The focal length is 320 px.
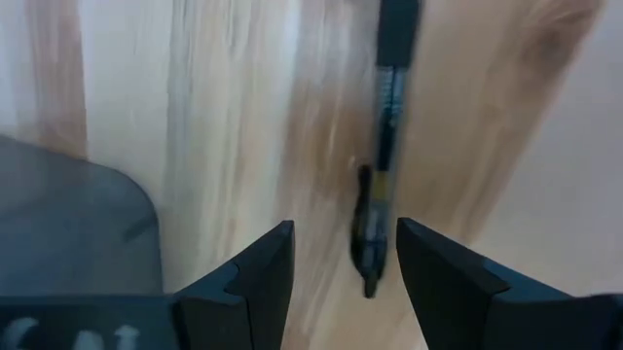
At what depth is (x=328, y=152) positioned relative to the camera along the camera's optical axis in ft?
0.393

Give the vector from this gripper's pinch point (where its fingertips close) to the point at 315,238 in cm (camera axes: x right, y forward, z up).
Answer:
(-1.0, 2.4, -0.7)

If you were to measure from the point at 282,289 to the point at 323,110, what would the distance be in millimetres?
64

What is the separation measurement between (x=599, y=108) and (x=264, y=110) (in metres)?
0.108

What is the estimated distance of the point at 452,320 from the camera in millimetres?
71

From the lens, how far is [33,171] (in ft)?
0.451

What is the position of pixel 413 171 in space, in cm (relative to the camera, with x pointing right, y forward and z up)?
(3.6, 11.4, 0.2)

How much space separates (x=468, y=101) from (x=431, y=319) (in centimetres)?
6.8

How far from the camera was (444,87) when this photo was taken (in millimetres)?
102

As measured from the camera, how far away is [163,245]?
0.158 metres

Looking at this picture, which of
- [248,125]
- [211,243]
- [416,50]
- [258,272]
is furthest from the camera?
[211,243]

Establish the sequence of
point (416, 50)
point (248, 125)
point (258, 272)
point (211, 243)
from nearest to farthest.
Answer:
point (258, 272), point (416, 50), point (248, 125), point (211, 243)

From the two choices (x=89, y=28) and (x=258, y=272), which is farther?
(x=89, y=28)

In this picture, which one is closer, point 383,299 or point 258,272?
point 258,272

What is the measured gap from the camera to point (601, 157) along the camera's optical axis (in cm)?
9.7

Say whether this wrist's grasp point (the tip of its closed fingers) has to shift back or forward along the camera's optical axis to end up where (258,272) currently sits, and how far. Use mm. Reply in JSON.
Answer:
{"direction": "back", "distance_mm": 42}

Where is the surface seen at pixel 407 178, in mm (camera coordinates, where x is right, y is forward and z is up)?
(34, 115, 0)

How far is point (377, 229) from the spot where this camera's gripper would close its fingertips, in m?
0.019

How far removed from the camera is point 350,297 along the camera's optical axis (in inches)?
5.48

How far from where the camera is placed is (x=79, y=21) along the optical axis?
0.129m

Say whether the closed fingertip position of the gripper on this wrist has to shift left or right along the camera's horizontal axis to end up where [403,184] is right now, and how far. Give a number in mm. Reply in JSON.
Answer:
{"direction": "right", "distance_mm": 23}

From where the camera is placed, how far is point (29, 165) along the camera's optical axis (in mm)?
141

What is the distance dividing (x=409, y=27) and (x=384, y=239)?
75 mm

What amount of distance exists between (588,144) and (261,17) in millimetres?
114

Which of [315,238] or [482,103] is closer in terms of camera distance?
[482,103]

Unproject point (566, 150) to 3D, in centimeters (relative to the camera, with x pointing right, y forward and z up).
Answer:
(8.0, 9.9, 0.9)

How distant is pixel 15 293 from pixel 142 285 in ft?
0.187
